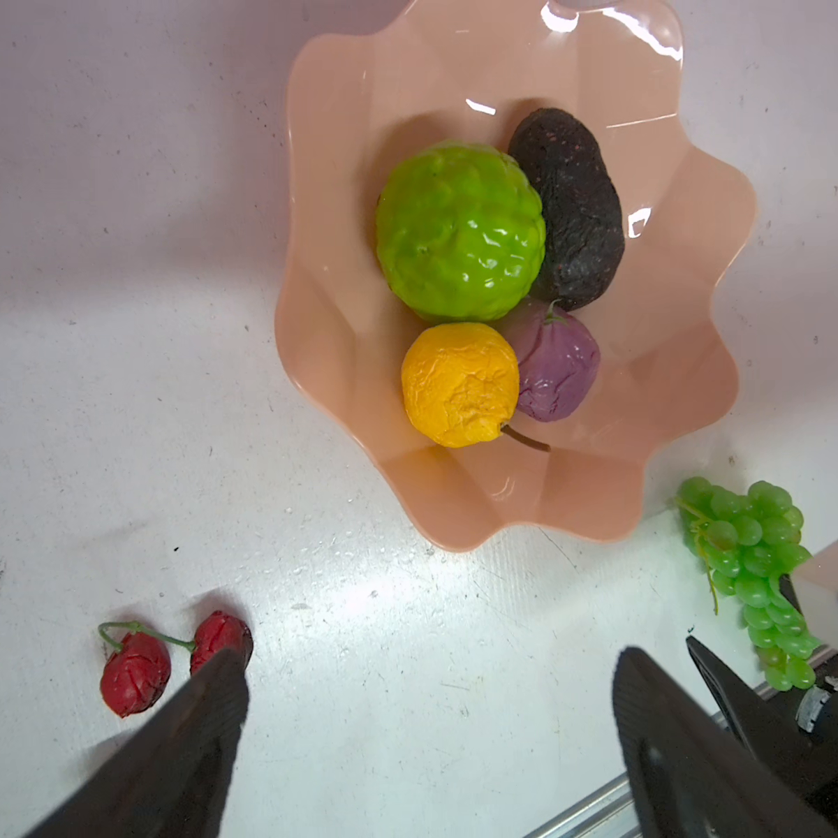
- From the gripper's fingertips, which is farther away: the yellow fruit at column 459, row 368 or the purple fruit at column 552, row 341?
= purple fruit
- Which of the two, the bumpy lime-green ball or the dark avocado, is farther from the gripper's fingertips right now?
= dark avocado
